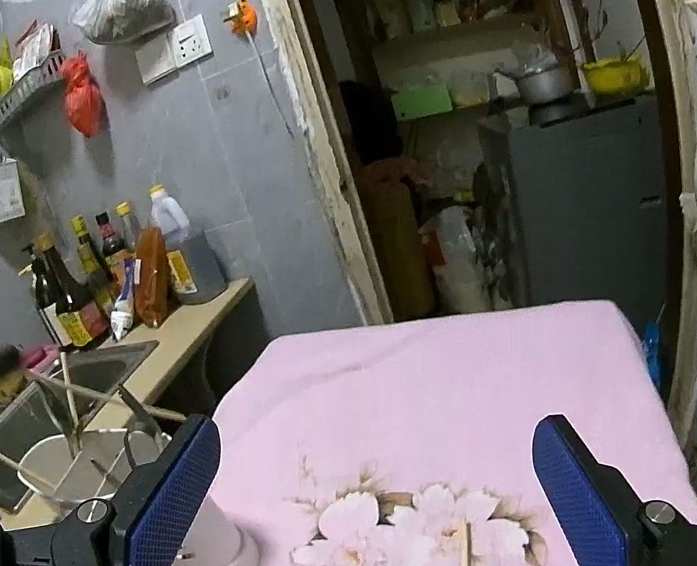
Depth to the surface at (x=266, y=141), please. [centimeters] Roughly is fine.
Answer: 79 cm.
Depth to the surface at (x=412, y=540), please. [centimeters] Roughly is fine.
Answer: 28 cm.
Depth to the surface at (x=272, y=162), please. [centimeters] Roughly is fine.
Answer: 80 cm.
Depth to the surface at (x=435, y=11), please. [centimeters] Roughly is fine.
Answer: 167 cm.
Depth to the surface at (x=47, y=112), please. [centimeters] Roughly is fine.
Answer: 85 cm.
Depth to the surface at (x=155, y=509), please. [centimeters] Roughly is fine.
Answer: 7 cm.
